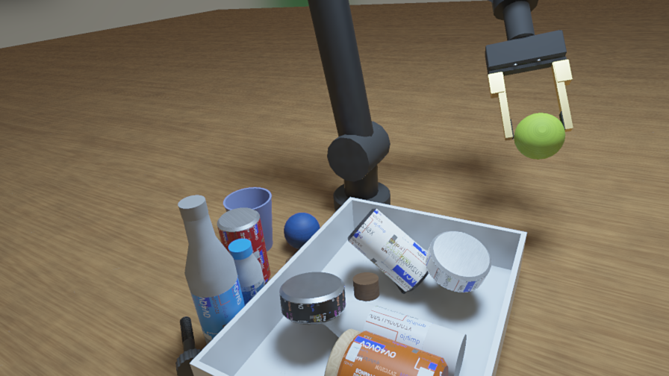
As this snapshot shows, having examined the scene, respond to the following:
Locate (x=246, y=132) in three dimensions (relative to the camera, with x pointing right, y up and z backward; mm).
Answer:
(-285, 179, -1347)

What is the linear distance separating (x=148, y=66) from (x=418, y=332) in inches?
98.71

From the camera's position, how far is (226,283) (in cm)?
50.6

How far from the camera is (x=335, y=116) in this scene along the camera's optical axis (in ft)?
2.561

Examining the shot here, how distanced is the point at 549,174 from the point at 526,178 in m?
0.059

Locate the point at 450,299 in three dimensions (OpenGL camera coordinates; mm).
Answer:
(173, -166, -622)

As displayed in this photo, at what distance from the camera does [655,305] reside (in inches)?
23.06

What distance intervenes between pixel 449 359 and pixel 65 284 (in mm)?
653

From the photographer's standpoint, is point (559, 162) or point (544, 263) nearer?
point (544, 263)

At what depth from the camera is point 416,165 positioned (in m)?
1.035

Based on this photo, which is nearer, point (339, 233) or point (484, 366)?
point (484, 366)

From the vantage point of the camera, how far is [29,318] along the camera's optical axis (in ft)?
2.170

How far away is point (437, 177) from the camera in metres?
0.971

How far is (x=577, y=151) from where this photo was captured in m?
1.035

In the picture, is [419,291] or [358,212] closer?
[419,291]

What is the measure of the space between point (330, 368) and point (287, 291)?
0.383ft

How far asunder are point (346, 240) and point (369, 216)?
0.172m

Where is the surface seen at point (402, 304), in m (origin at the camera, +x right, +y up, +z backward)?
(0.102, -0.173, -0.622)

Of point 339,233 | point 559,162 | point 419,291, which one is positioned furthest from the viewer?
point 559,162

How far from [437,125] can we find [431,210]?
491mm

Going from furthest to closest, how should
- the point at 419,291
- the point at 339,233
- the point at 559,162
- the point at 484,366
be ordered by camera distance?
the point at 559,162
the point at 339,233
the point at 419,291
the point at 484,366

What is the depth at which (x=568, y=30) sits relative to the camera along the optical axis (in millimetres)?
2468

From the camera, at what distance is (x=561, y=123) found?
0.634 metres
